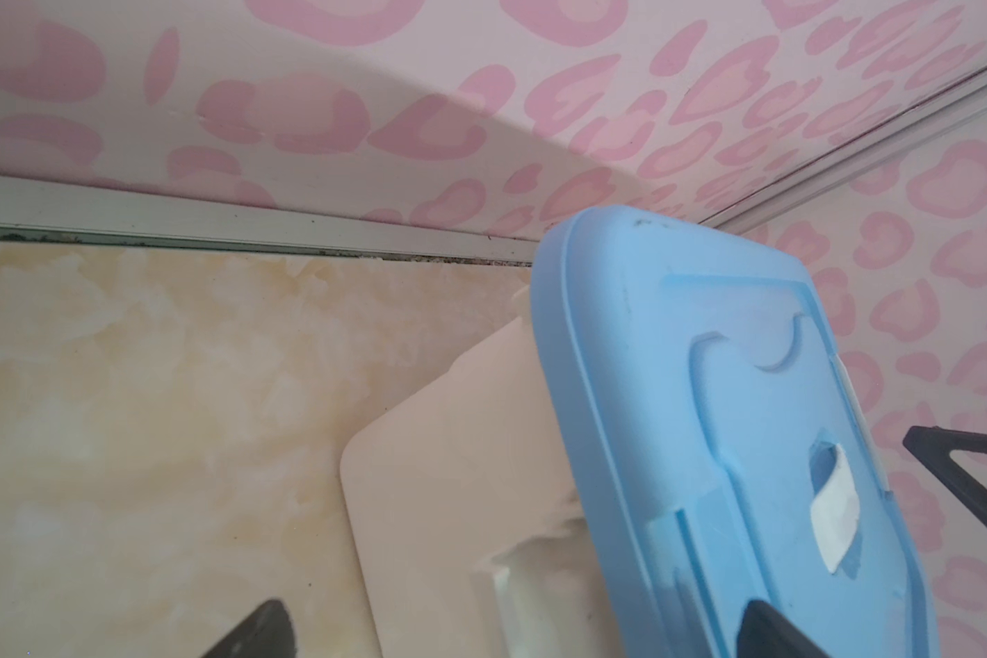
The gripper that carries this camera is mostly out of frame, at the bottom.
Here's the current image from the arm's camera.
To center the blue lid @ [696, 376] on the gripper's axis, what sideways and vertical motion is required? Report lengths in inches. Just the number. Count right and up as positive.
[2.1, 1.0]
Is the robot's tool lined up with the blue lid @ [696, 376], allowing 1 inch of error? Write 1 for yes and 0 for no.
0
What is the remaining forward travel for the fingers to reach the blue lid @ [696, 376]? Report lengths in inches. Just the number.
2.0
